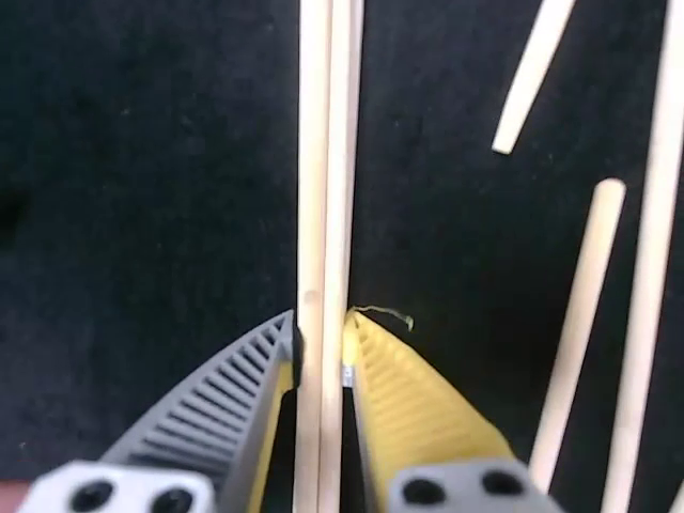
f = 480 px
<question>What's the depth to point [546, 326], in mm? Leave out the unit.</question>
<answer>122</answer>
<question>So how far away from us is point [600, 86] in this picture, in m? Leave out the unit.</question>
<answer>0.105</answer>
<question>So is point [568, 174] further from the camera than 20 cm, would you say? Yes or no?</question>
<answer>no</answer>
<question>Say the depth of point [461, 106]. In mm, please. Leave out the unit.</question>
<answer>109</answer>
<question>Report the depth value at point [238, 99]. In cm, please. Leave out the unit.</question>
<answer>11.2</answer>
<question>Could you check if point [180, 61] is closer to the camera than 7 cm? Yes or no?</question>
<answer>no</answer>
